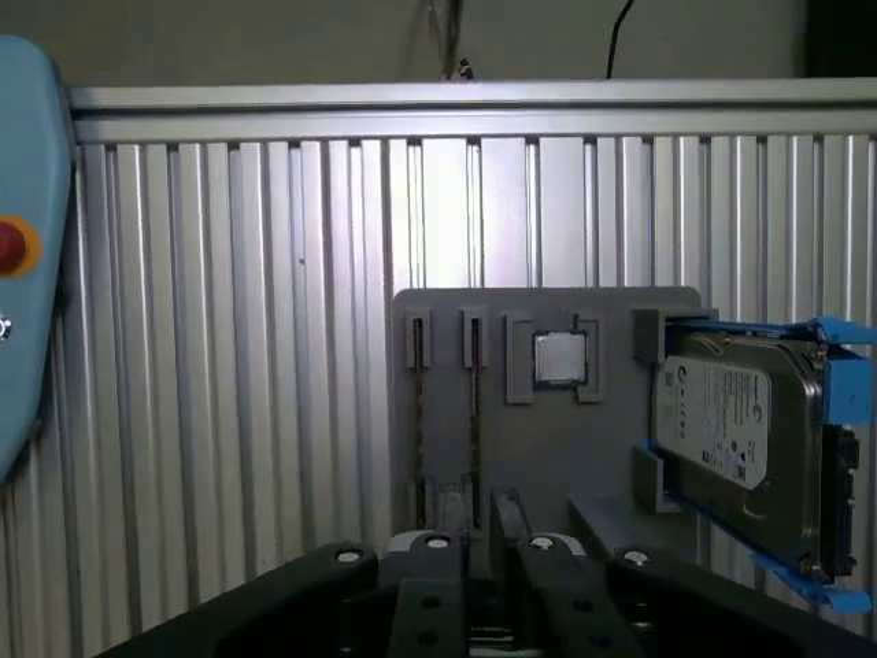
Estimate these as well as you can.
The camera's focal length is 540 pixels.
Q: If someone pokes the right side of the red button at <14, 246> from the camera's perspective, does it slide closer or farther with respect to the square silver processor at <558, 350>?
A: Farther
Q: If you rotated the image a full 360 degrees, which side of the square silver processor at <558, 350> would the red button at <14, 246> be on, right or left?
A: Left
